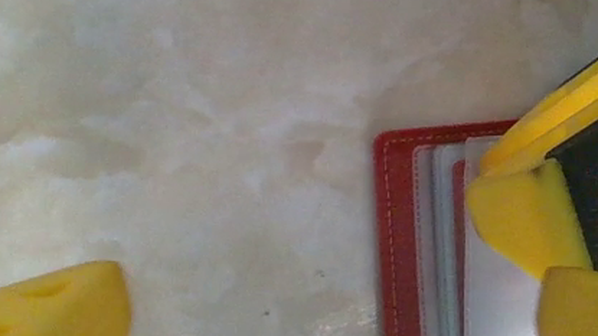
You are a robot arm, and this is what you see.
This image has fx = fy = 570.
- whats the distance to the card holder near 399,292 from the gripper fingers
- It's 9.9cm.
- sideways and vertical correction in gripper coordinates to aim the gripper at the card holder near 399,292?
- Move 2.2cm to the right and 6.9cm down.
